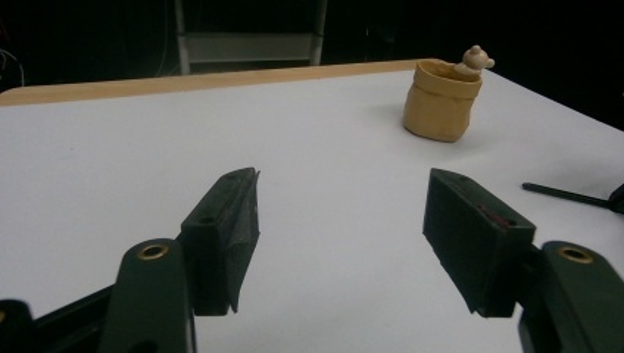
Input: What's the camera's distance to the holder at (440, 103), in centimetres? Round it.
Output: Somewhere near 37 centimetres.
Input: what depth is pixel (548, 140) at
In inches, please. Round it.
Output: 17 inches or so.
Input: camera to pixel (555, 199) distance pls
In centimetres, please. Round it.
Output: I'd say 33 centimetres.
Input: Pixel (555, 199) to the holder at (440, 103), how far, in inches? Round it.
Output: Estimated: 6 inches.
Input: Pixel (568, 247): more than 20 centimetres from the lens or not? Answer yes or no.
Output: no
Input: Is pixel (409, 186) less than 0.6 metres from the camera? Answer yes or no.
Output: yes
